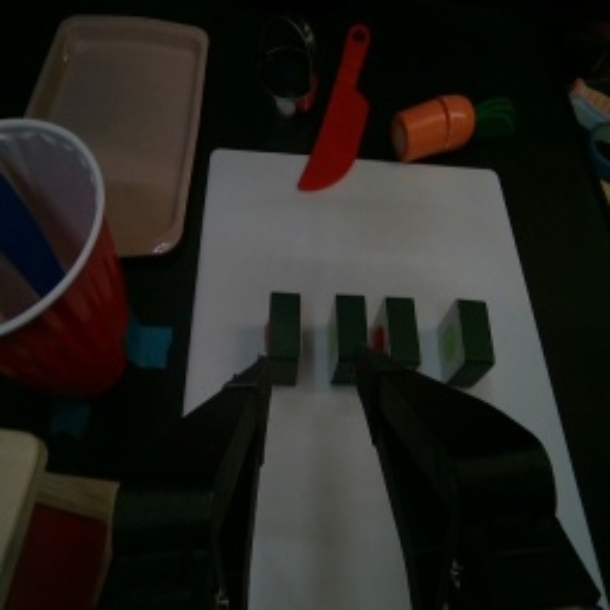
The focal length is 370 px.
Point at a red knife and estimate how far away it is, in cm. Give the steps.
Pixel: (334, 148)
Edges: (329, 106), (365, 118)
Apparent span = sqrt((365 - 329)^2 + (118 - 106)^2) = 38 px
Actual span ≈ 3.4 cm
Depth = focal length * actual span / apparent span = 370 * 3.4 / 38 = 33.1 cm
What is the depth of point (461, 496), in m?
0.072
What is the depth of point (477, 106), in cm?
32.7
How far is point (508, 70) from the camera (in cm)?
38.2
